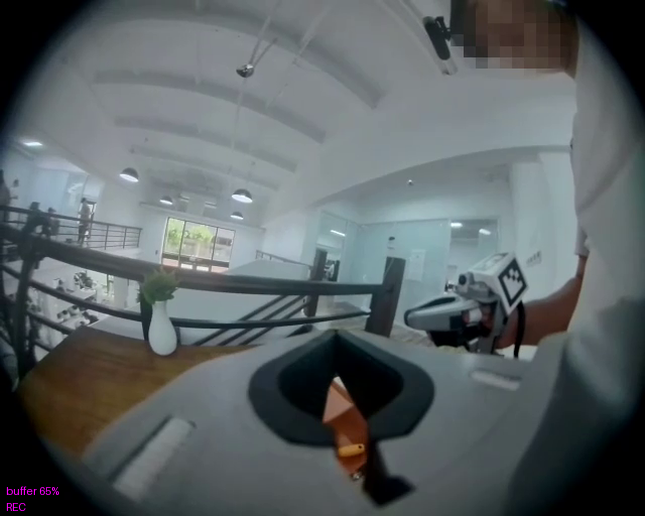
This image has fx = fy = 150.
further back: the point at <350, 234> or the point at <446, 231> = the point at <350, 234>
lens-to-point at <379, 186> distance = 1.92 m
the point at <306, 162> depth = 3.64 m
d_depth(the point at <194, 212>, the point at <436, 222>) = 1.98 m
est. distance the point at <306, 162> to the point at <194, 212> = 5.15 m
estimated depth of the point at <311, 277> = 2.73 m
